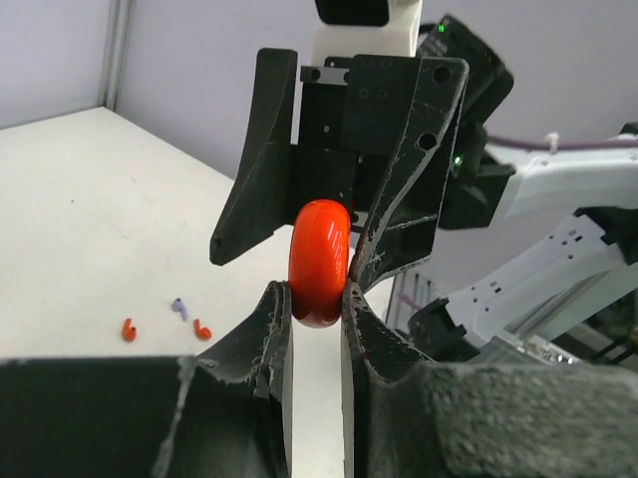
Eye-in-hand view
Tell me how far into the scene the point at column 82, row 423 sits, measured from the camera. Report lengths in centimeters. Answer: 3.1 cm
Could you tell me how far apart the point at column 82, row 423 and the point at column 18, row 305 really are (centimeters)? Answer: 50.2 cm
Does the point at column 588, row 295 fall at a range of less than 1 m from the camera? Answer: yes
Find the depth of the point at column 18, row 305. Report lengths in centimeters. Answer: 42.2 cm
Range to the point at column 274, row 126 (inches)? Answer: 8.0 in
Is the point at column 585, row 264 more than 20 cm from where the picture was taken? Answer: yes
